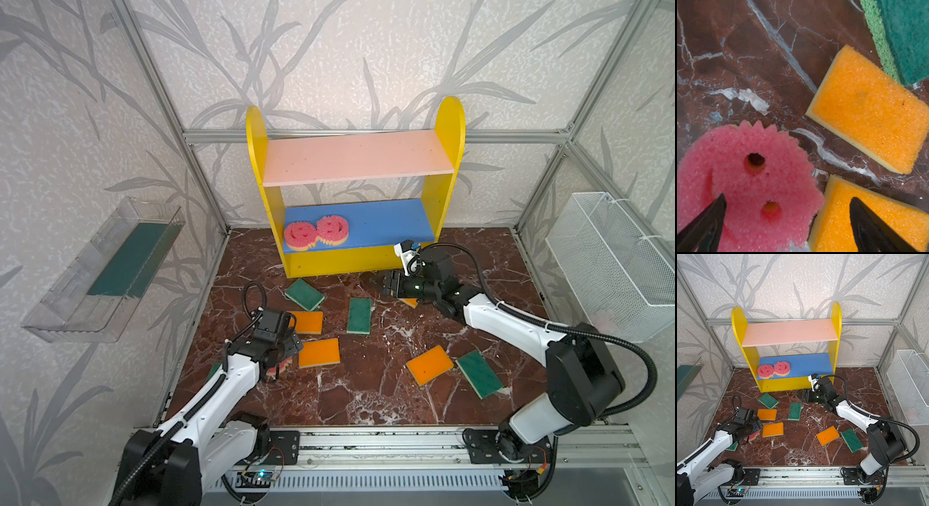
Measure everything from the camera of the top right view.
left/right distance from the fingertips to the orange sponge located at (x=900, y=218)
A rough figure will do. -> right 0.11 metres
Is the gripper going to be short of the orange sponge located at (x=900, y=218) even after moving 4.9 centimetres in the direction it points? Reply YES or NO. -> NO
